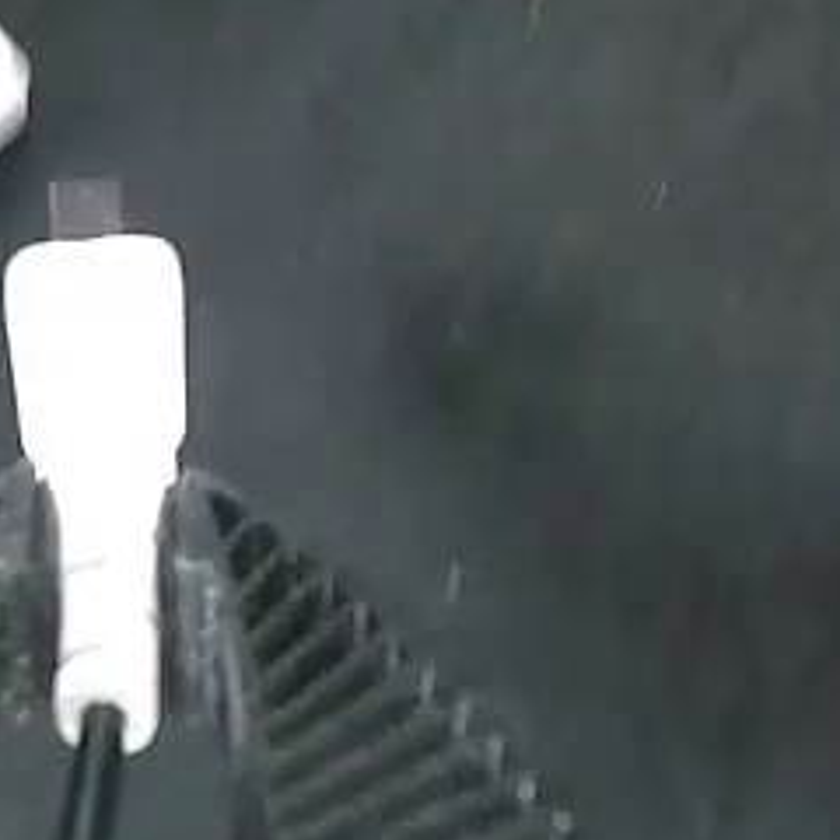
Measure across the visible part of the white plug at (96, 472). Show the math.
Actual size ≈ 3.7 cm
Opposite edges: (96, 239), (96, 705)
Size in the image = 705 - 239 = 466 px
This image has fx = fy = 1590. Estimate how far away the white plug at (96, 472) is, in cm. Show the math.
Distance = focal length * actual size / size in the image = 1590 * 3.7 / 466 = 12.6 cm
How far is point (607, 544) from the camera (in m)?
0.21
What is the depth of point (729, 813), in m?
0.22
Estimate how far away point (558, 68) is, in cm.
20.6
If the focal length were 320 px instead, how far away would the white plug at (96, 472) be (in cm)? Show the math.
Distance = focal length * actual size / size in the image = 320 * 3.7 / 466 = 2.5 cm
